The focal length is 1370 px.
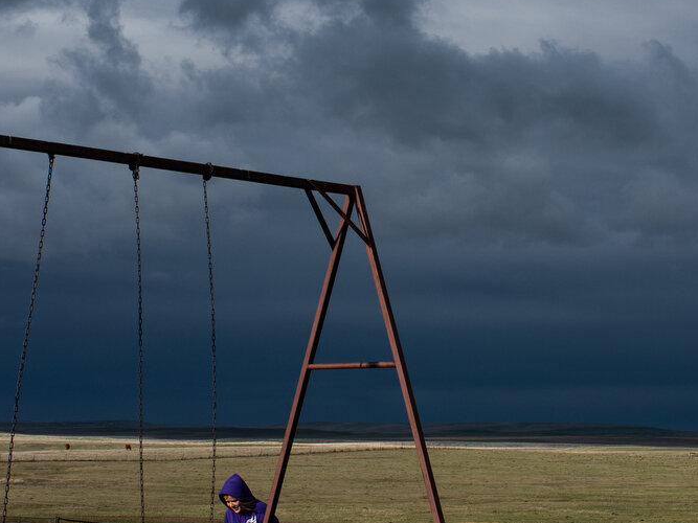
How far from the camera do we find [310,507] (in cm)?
6114

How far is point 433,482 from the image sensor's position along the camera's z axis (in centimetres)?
1457

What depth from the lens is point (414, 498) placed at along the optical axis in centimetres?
6783

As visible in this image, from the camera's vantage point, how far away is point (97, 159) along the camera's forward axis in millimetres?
13915

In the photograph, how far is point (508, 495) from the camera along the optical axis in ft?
240

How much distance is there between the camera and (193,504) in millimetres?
61404

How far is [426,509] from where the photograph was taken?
194ft

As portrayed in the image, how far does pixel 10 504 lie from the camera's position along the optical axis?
6721cm

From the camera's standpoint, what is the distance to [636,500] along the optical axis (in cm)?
6880
